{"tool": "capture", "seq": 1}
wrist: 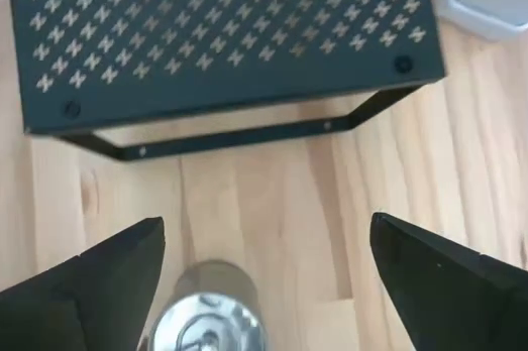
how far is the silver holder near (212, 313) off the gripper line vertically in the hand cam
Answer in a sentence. Go 9.6 centimeters down.
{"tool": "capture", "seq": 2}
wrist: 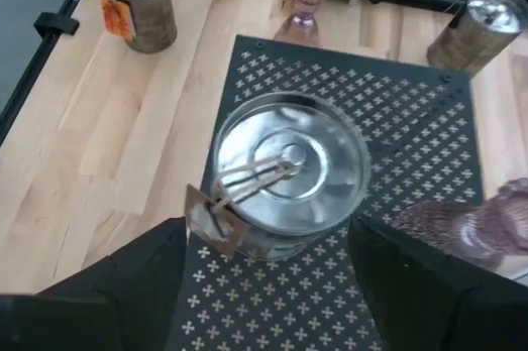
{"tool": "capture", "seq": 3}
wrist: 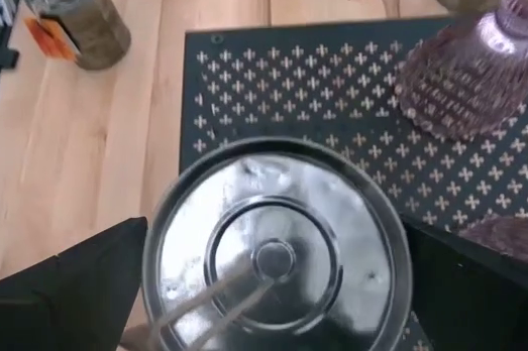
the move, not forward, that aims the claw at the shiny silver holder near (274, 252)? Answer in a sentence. Shift 0.0 centimeters to the right and 0.2 centimeters down.
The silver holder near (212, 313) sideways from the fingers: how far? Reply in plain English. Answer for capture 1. 2.7 centimeters to the left to line up with the silver holder near (212, 313).
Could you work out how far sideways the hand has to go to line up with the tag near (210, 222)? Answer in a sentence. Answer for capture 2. My estimate is 2.5 centimeters to the left.
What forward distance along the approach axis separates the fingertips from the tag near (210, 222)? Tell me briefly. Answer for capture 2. The tag near (210, 222): 5.1 centimeters.
